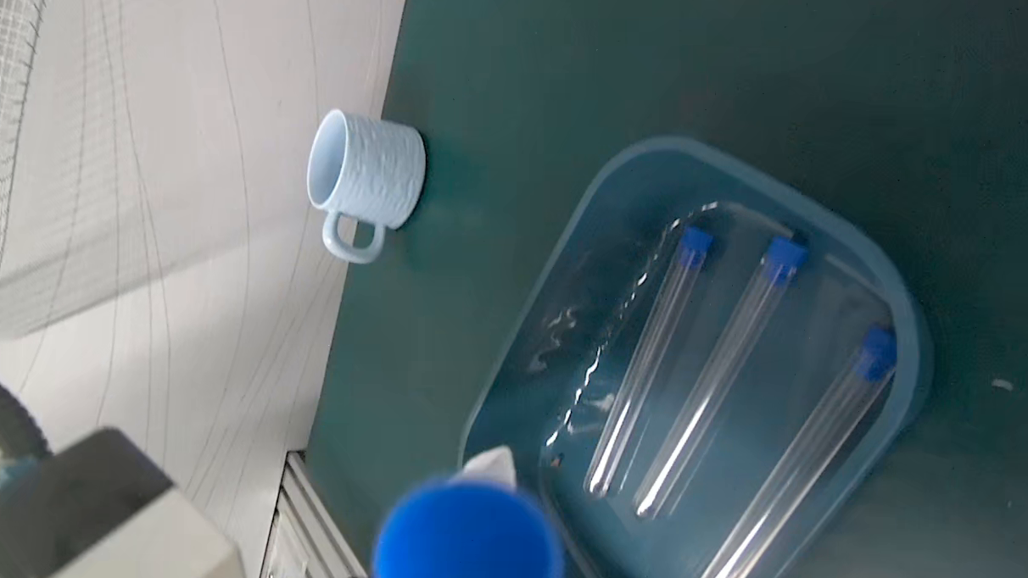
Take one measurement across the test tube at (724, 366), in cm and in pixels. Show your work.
Physical span ~ 15.7 cm
Edges: (644, 517), (792, 240)
Apparent span = sqrt((792 - 644)**2 + (517 - 240)**2) = 314 px
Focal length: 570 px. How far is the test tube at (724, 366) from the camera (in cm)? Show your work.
Distance from the camera = focal length * physical span / apparent span = 570 * 15.7 / 314 = 28.5 cm
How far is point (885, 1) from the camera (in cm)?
26.5
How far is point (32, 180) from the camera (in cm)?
52.7
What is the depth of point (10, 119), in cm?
49.8
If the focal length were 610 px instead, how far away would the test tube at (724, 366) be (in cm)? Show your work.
Distance from the camera = focal length * physical span / apparent span = 610 * 15.7 / 314 = 30.5 cm
